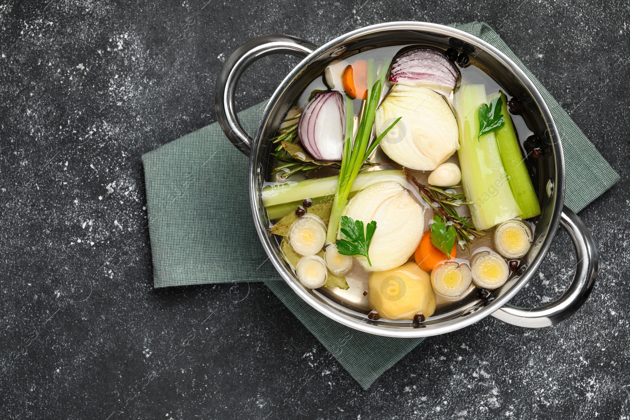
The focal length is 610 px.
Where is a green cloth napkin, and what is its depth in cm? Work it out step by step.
Pixel: (237, 252)
Endpoints: (150, 234), (615, 180)
Size in pixels = sqrt((615 - 150)^2 + (234 - 180)^2) = 468 px
True size ≈ 41.9 cm
Distance = focal length * true size / size in pixels = 610 * 41.9 / 468 = 54.6 cm
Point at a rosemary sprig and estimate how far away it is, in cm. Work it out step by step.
Pixel: (449, 210)
Endpoints: (406, 169), (474, 239)
Size in pixels = sqrt((474 - 406)^2 + (239 - 169)^2) = 98 px
True size ≈ 7.7 cm
Distance = focal length * true size / size in pixels = 610 * 7.7 / 98 = 47.9 cm
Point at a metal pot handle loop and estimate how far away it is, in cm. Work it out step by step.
Pixel: (238, 70)
Endpoints: (220, 125), (277, 34)
Size in pixels = sqrt((277 - 220)^2 + (125 - 34)^2) = 107 px
True size ≈ 8.0 cm
Distance = focal length * true size / size in pixels = 610 * 8.0 / 107 = 45.6 cm
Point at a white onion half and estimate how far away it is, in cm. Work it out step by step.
Pixel: (388, 223)
Endpoints: (381, 182), (395, 267)
Size in pixels = sqrt((395 - 381)^2 + (267 - 182)^2) = 86 px
True size ≈ 6.7 cm
Distance = focal length * true size / size in pixels = 610 * 6.7 / 86 = 47.5 cm
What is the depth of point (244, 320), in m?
0.56
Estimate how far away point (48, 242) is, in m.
0.57
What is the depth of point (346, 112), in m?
0.48
